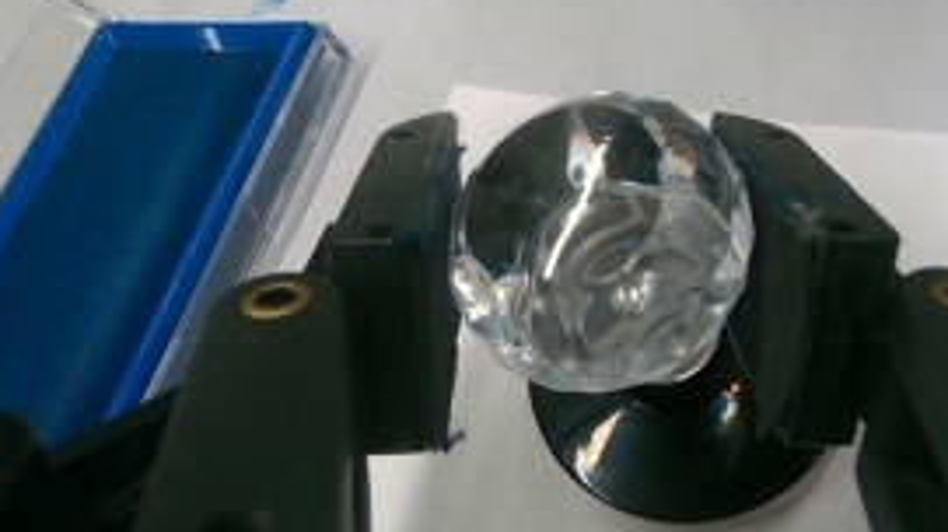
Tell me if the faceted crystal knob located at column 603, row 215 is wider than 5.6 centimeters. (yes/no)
no
